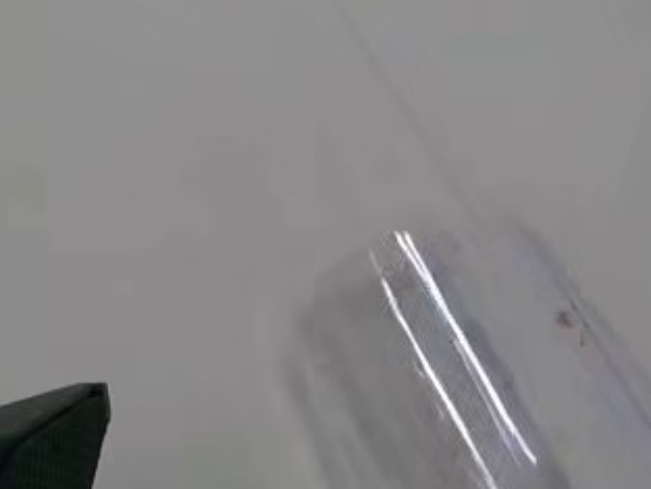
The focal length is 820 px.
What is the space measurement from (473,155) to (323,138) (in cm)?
5.3

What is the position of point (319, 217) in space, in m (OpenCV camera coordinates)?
(-0.002, -0.007, 0.237)

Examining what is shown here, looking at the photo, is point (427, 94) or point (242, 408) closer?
point (242, 408)

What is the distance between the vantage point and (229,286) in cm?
21.5

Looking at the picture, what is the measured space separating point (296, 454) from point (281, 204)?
2.88 inches

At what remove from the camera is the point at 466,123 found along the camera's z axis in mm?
281

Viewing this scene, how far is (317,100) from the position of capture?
0.857 feet

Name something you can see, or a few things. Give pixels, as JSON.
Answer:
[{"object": "wine glass", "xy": [491, 479]}]

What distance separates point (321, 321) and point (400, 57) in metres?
0.112

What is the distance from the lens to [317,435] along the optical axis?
201mm

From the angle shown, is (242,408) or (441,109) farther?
(441,109)

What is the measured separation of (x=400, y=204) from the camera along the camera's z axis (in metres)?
0.251

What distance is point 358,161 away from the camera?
0.834 feet

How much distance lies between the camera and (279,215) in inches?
9.15

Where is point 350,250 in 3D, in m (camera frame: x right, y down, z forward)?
(0.007, 0.002, 0.235)

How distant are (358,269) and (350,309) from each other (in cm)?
1.4

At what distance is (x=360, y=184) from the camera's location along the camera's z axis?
0.250 meters
